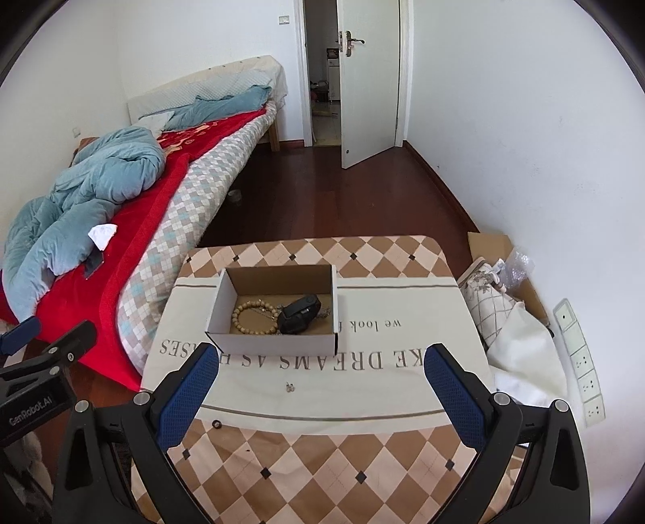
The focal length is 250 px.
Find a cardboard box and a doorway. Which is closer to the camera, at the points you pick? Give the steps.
Cardboard box: pixel (281, 284), depth: about 41.3 cm
Doorway: pixel (325, 69), depth: about 351.8 cm
Compare the depths: 41.3 < 351.8
Closer: cardboard box
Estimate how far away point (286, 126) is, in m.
1.98
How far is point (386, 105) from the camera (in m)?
1.68
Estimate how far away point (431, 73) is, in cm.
120.4
